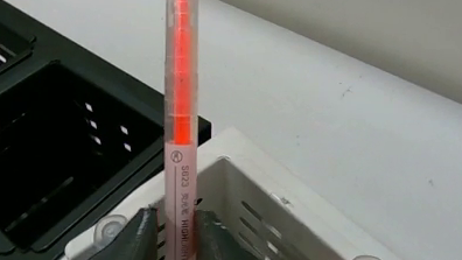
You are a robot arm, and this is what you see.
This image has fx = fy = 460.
**Question:** Looking at a transparency of this image from its reverse side, is the black organiser @ (13, 136) to the right or left?
**Answer:** right

**Question:** Would nudging the camera rightward bring the black organiser @ (13, 136) closer to the middle of the view?
**Answer:** no

